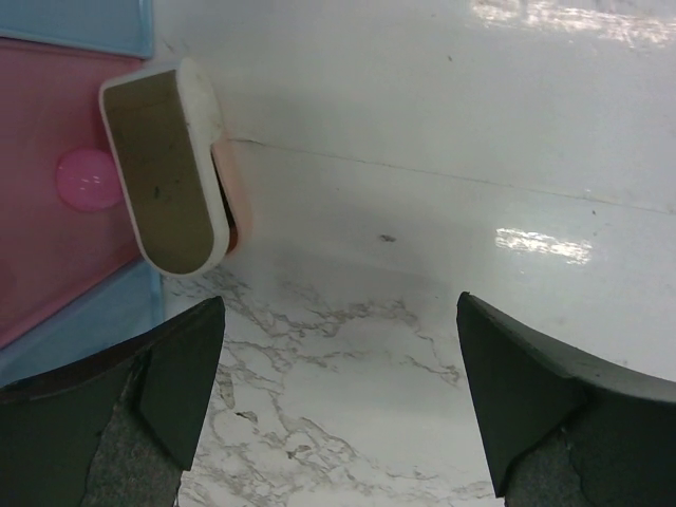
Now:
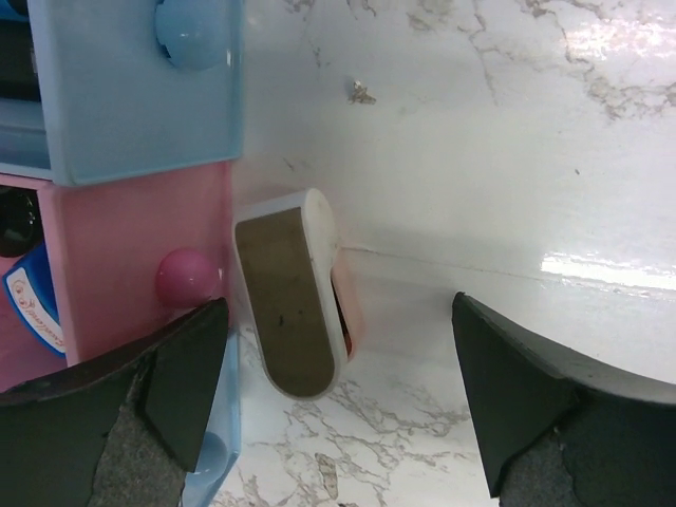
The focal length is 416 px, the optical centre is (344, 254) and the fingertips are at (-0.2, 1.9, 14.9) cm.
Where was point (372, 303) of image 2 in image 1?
[262, 200]
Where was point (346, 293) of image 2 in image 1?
[231, 179]
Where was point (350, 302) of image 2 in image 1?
[235, 191]
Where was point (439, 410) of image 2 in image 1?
[328, 309]
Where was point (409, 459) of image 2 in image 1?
[301, 362]
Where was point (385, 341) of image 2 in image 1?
[274, 239]
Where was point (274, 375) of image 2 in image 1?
[149, 251]
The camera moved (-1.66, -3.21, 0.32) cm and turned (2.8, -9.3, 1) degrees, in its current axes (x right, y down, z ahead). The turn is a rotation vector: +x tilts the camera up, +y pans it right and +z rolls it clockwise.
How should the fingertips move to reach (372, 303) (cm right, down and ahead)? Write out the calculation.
In image 1: (262, 200)
Lens distortion: small
Corrected for the turn = (262, 200) rotated by (-2.8, 9.3, -1) degrees = (330, 222)
Shift in y = 222 - 303 = -81 px
Pixels from centre = 222 - 254 = -32 px
Depth = (focal length * move down - pixels from centre * move ahead) / shift = (416 * (-3.21) - (-32) * 0.32) / (-81) = (-1335.36 - (-10.24)) / (-81) = -1325.12 / (-81) = 16.4 cm
Right of the camera = (x - centre x) * depth / focal length = (372 - 344) * 16.4 / 416 = 1.1 cm
Down from the camera = (y - centre y) * depth / focal length = (303 - 254) * 16.4 / 416 = 1.9 cm
Offset = (right, down, depth) - fingertips = (1.1, 1.9, 16.4) - (-0.2, 1.9, 14.9) = (1.3, 0.0, 1.5) cm
Would the fingertips close on that exact spot? maybe
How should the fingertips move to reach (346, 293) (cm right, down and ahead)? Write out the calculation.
In image 1: (231, 179)
Lens distortion: small
Corrected for the turn = (231, 179) rotated by (-2.8, 9.3, -1) degrees = (301, 203)
Shift in y = 203 - 293 = -90 px
Pixels from centre = 203 - 254 = -51 px
Depth = (focal length * move down - pixels from centre * move ahead) / shift = (416 * (-3.21) - (-51) * 0.32) / (-90) = (-1335.36 - (-16.32)) / (-90) = -1319.04 / (-90) = 14.7 cm
Right of the camera = (x - centre x) * depth / focal length = (346 - 344) * 14.7 / 416 = 0.1 cm
Down from the camera = (y - centre y) * depth / focal length = (293 - 254) * 14.7 / 416 = 1.4 cm
Offset = (right, down, depth) - fingertips = (0.1, 1.4, 14.7) - (-0.2, 1.9, 14.9) = (0.3, -0.5, -0.2) cm
Would the fingertips close on that exact spot? yes
